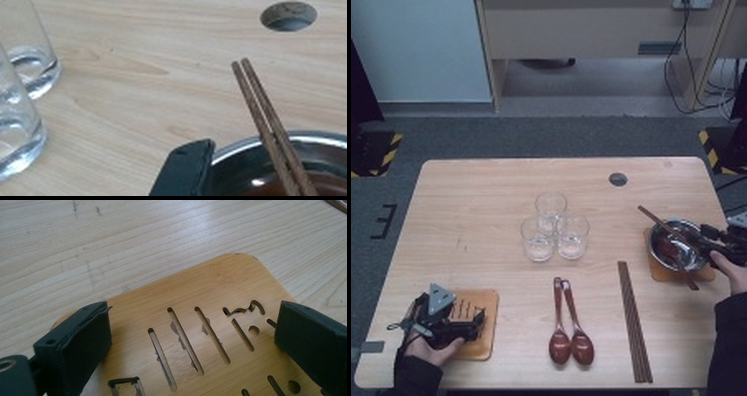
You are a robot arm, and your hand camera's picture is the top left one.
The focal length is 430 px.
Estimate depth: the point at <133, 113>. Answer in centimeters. Roughly 32.6 centimeters.
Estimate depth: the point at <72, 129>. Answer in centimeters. Roughly 33.0 centimeters.
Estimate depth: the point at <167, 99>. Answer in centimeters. Roughly 32.9 centimeters.
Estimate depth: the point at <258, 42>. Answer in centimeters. Roughly 35.8 centimeters.
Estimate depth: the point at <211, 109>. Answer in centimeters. Roughly 31.0 centimeters.
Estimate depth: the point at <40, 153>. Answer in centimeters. Roughly 31.8 centimeters.
